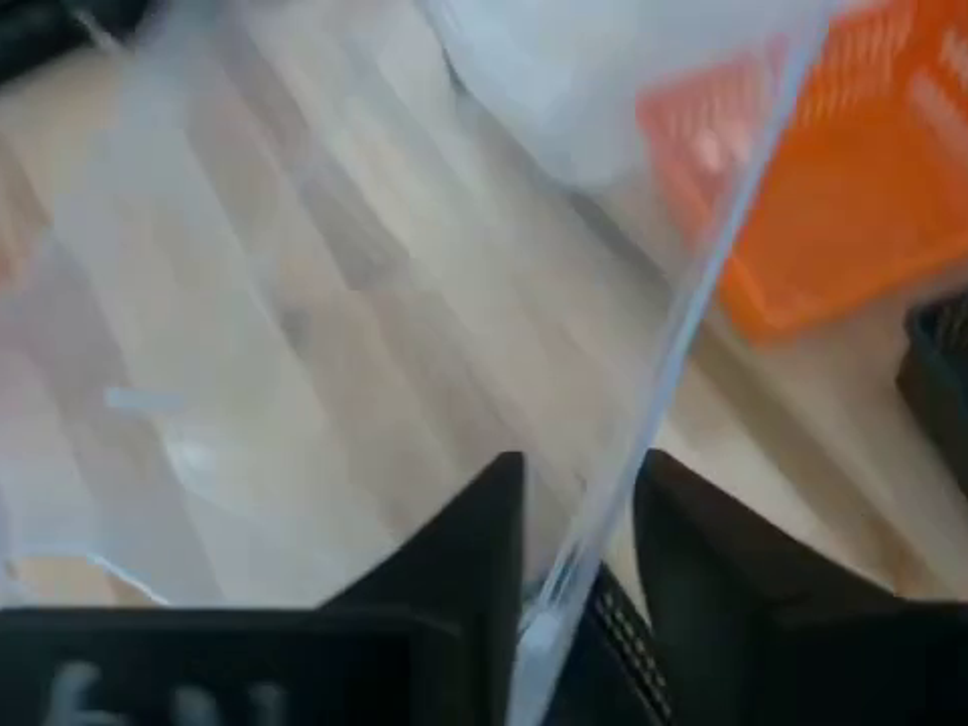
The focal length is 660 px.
Q1. Which way in the onboard image, up or down, gets the tool pointing at the orange basket seen at (x=946, y=140)? Answer in a sentence.
A1. Seen from the hand camera, aiming at the orange basket seen at (x=946, y=140) calls for a shift up.

Q2. sideways move needed to align with the orange basket seen at (x=946, y=140)? Answer in a sentence.
A2. The side-to-side move that centers the gripper on the orange basket seen at (x=946, y=140) is 18.5cm right.

Q3. Forward distance along the approach axis, fingertips to the orange basket seen at (x=946, y=140)? Answer in a sentence.
A3. The orange basket seen at (x=946, y=140) lies ahead of the gripper tips, along the gripper axis, by 21.6cm.

